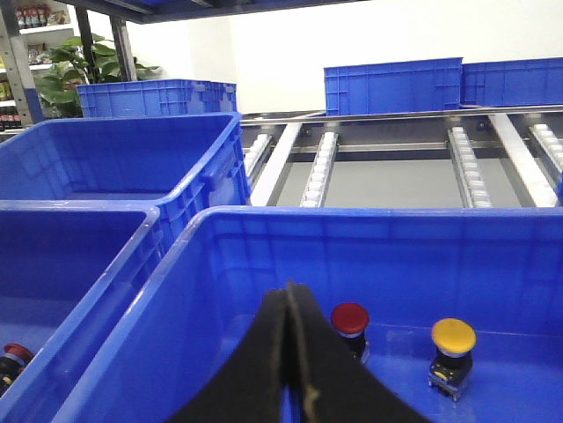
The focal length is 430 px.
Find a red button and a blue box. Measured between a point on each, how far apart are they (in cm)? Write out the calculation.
Red button: pixel (350, 317), depth: about 44.5 cm
Blue box: pixel (420, 85), depth: about 141.3 cm
Gap in the image plane: about 62.7 cm
Depth gap = 141.3 - 44.5 = 96.8 cm
Total distance = sqrt(gap in the image plane^2 + depth gap^2) = sqrt(62.7^2 + 96.8^2) = 115.3 cm
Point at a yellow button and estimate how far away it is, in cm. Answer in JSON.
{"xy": [454, 337], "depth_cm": 40.9}
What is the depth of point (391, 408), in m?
0.06
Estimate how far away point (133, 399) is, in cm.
34.7
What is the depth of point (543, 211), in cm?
41.6
